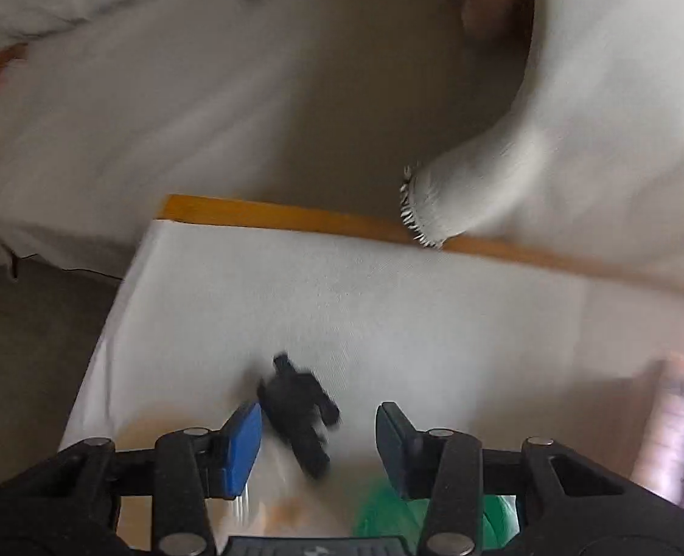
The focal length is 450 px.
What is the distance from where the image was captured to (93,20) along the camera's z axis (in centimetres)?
87.2

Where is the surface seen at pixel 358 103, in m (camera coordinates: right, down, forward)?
(0.020, -0.189, 0.466)

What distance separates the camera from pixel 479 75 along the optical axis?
44.2 cm

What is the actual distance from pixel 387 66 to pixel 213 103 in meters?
0.22

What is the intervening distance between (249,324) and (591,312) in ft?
0.75

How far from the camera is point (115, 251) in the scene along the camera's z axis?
1.729ft

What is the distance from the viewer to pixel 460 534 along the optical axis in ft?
0.18

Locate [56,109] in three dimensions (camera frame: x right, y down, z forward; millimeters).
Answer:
(-548, -339, 713)

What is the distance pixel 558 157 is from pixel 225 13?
2.201 feet

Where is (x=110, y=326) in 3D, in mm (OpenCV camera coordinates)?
(-199, 40, 354)

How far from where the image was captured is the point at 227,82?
0.55 meters

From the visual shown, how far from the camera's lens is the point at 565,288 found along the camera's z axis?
25.4cm

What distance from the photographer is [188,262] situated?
1.160ft

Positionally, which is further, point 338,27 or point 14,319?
point 14,319

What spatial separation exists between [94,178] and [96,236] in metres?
0.10

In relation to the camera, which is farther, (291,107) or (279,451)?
(291,107)

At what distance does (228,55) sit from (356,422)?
539 millimetres

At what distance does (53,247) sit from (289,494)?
2.033 ft

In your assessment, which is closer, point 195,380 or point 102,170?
point 195,380

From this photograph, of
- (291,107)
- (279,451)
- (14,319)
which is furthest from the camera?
(14,319)

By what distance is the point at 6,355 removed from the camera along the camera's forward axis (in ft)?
3.55

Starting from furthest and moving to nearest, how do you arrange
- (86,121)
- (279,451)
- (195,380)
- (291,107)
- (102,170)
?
(86,121) > (102,170) > (291,107) > (195,380) > (279,451)

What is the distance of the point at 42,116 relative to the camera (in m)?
0.73
